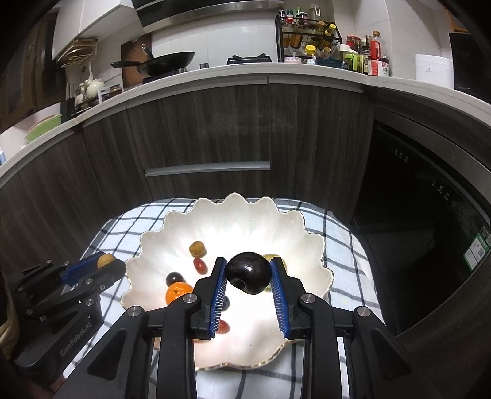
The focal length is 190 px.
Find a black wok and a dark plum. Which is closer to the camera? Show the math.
Black wok: pixel (164, 64), depth ≈ 63.5 cm
Dark plum: pixel (248, 270), depth ≈ 10.5 cm
Compare the depths: 10.5 < 63.5
Answer: dark plum
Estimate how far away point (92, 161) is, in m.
0.754
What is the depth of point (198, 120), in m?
0.642
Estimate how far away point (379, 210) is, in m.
0.575
